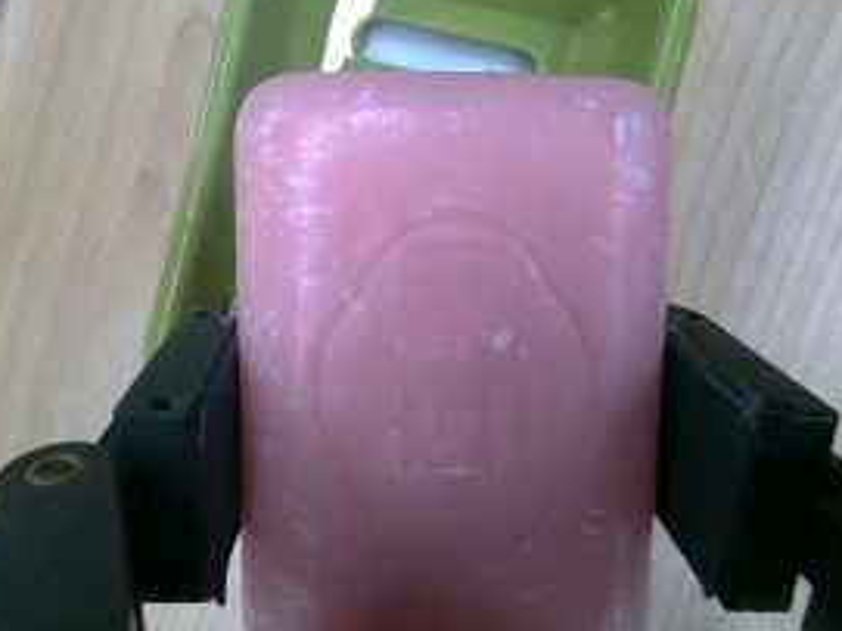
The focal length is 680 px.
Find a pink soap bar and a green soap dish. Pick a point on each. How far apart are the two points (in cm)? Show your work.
Pink soap bar: at (455, 194), depth ≈ 7.0 cm
Green soap dish: at (551, 17), depth ≈ 14.9 cm
Offset in the image plane ≈ 6.4 cm
Depth offset = 14.9 - 7.0 = 7.9 cm
Total distance = sqrt(offset in the image plane^2 + depth offset^2) = sqrt(6.4^2 + 7.9^2) = 10.2 cm
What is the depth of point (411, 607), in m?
0.08
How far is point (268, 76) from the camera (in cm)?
14.7
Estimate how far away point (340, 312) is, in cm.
7.1
